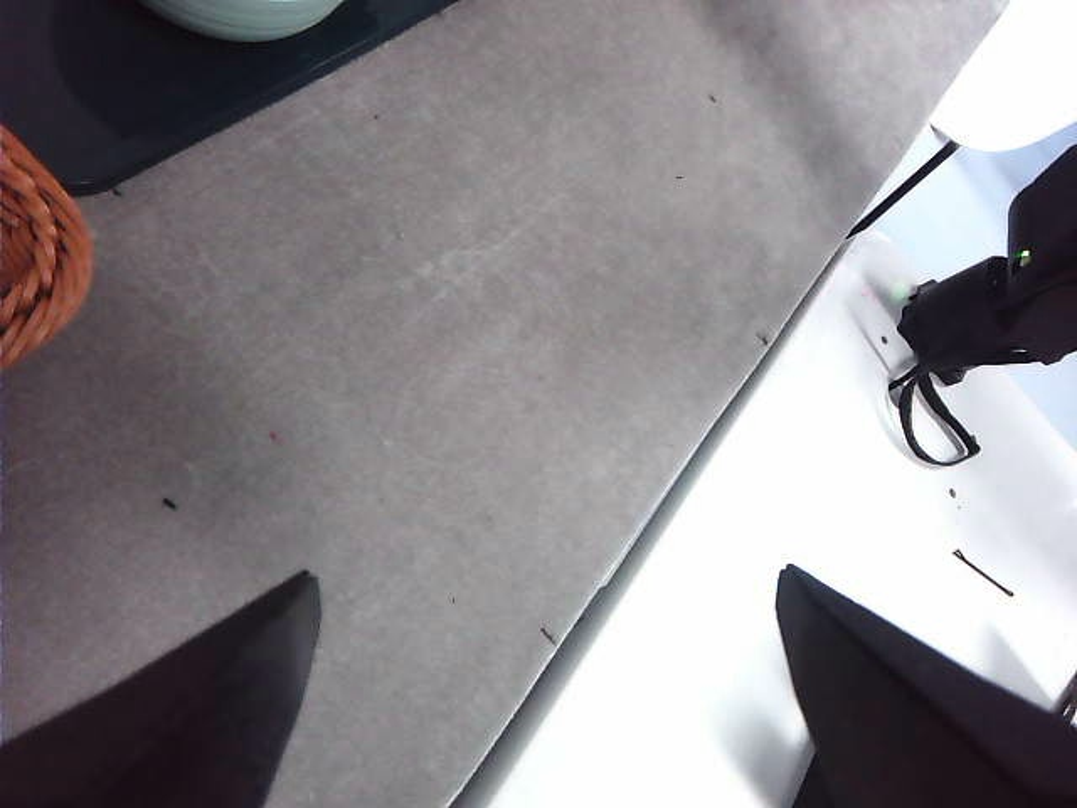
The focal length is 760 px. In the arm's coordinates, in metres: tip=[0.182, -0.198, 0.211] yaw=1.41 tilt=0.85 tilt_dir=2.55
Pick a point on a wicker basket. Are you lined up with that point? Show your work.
Wicker basket: pixel (46, 248)
Where the gripper would land if lowered vertically: (334, 667)
Gap right in the image: about -0.107 m
Gap up in the image: about 0.107 m
Image right, in the arm's axes = (cos(yaw), sin(yaw)) = (cos(1.41), sin(1.41)) = (0.160, 0.987)
Image up, in the arm's axes = (-sin(yaw), cos(yaw)) = (-0.987, 0.160)
Move = gap right * image right + gap up * image up = -0.107 * (0.160, 0.987) + 0.107 * (-0.987, 0.160) = (-0.123, -0.088) m
New position = tip + move = (0.182, -0.198) + (-0.123, -0.088) = (0.059, -0.286) m
Length of the move = sqrt((-0.123)^2 + (-0.088)^2) = 0.151 m
Lined up (within 0.02 m)? 0.151 >= 0.02, so no
